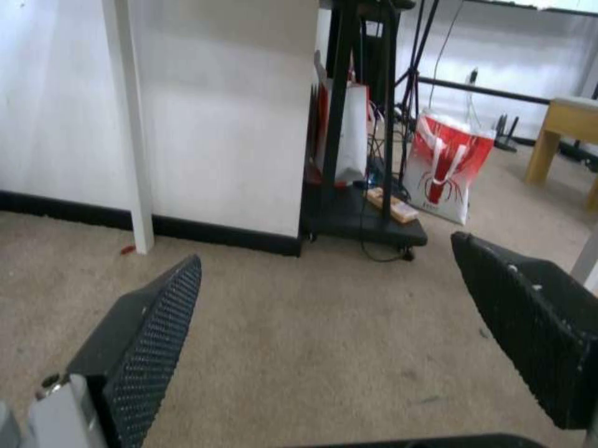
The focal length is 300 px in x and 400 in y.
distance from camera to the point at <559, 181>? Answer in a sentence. In camera coordinates, the point at <559, 181> has a depth of 208.2 centimetres.
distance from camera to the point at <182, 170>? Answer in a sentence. In camera coordinates, the point at <182, 170> has a depth of 84.6 centimetres.
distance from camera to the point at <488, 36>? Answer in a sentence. In camera coordinates, the point at <488, 36> has a depth of 254.7 centimetres.
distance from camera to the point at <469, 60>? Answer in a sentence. In camera coordinates, the point at <469, 60> has a depth of 261.6 centimetres.
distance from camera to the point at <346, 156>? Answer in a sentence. In camera coordinates, the point at <346, 156> has a depth of 103.9 centimetres.
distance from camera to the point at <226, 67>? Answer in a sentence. In camera coordinates, the point at <226, 67> has a depth of 75.2 centimetres.
